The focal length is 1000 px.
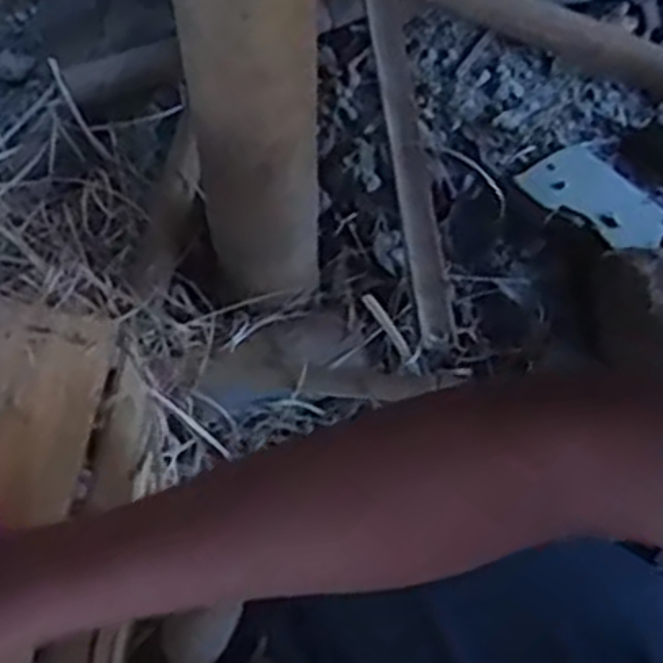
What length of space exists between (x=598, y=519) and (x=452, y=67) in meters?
0.909

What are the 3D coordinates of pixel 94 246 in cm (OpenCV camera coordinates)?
(-24.2, -8.6, 101.8)

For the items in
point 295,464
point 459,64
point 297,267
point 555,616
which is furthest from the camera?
point 459,64

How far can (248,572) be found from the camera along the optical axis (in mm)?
409

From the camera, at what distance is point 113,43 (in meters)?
1.229

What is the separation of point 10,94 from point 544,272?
2.116ft

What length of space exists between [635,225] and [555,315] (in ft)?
0.465

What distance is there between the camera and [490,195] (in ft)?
3.496

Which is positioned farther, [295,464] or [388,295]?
[388,295]

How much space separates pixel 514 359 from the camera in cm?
102.4

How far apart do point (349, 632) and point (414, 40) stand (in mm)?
898

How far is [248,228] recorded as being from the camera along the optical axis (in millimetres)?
858

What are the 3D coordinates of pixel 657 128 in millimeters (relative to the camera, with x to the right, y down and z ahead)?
(372, -232, 1154)

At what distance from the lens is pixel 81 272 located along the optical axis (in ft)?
2.855

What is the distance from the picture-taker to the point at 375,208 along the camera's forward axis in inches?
43.10

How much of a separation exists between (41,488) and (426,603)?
0.806 ft

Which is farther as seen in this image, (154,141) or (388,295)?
(154,141)

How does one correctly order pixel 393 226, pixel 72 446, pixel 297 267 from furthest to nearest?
pixel 393 226 → pixel 297 267 → pixel 72 446

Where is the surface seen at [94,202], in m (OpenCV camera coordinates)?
(-0.238, -0.129, 1.002)

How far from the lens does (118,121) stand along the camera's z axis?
110.7 cm

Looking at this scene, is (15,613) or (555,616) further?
(555,616)

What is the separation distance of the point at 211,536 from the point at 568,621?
167 mm

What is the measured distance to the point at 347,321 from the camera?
940 millimetres
